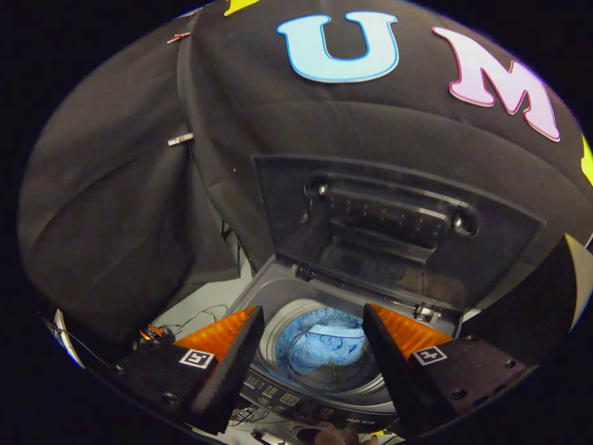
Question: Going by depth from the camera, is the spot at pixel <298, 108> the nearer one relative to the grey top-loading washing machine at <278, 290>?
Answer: No

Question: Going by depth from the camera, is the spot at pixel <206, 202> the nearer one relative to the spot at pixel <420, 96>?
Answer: No

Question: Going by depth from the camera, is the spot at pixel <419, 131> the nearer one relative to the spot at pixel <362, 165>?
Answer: No

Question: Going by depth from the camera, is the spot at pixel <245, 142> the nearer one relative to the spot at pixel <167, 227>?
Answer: Yes

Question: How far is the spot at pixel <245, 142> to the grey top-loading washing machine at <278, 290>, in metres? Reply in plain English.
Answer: The segment joining the spot at pixel <245, 142> and the grey top-loading washing machine at <278, 290> has a length of 0.579 m.

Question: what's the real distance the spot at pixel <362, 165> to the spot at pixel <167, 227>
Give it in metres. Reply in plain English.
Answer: The spot at pixel <362, 165> and the spot at pixel <167, 227> sit about 0.943 m from each other.

